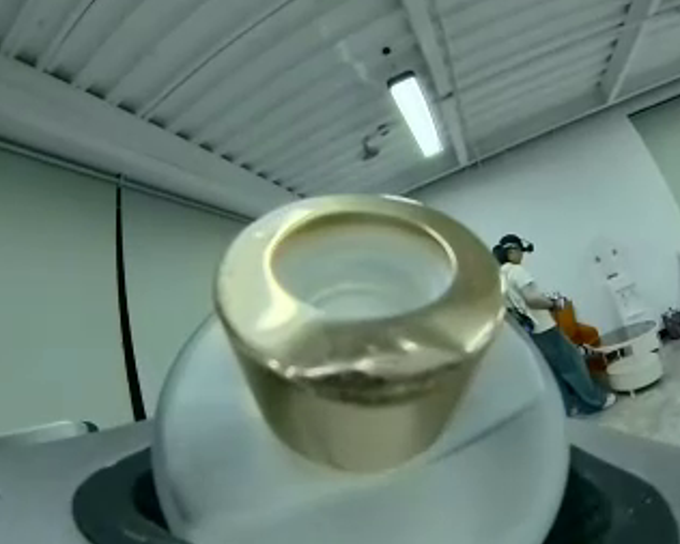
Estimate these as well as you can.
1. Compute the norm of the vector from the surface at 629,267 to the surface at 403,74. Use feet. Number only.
9.9
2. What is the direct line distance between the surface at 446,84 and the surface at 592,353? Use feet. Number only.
8.8
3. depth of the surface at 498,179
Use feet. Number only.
11.7
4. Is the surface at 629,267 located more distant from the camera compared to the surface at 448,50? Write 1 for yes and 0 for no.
1
